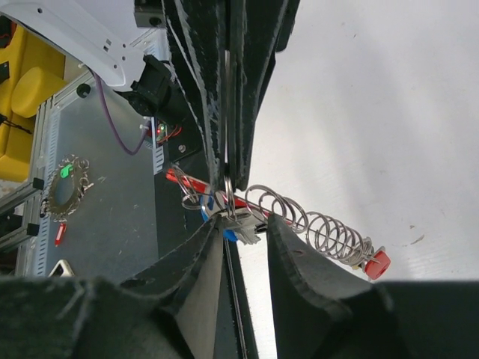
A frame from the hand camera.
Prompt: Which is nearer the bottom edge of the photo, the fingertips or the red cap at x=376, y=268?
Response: The red cap at x=376, y=268.

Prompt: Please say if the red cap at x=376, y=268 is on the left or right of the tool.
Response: Right.

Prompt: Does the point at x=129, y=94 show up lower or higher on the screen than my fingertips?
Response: Higher.

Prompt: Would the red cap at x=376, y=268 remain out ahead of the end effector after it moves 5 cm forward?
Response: Yep.

